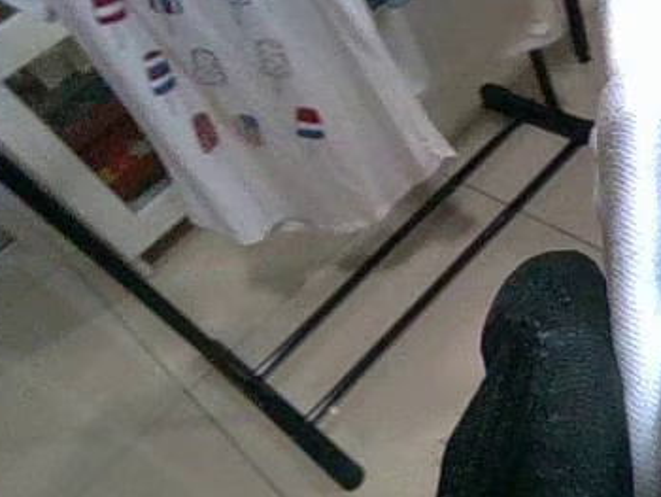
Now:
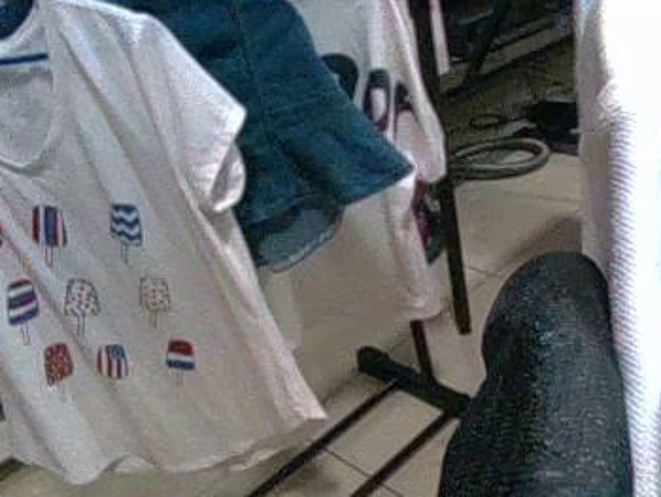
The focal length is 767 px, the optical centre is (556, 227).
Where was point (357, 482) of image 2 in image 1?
[495, 211]
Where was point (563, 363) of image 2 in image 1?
on the gripper
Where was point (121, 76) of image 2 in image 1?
out of view
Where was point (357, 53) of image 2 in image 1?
out of view
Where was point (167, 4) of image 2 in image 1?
out of view
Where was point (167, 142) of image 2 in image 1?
out of view
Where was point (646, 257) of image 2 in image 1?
moved
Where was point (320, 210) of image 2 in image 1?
out of view
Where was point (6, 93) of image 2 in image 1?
out of view
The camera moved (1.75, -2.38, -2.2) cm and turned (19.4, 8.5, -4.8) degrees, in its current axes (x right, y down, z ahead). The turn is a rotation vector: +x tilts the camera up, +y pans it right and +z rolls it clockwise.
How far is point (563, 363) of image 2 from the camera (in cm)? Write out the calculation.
Same point in image 1: it moves with the camera, so can't triangulate
Estimated depth ≈ 6.8 cm
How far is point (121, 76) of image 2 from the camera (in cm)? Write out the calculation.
Same point in image 1: out of view, so can't triangulate
Estimated depth ≈ 73.9 cm
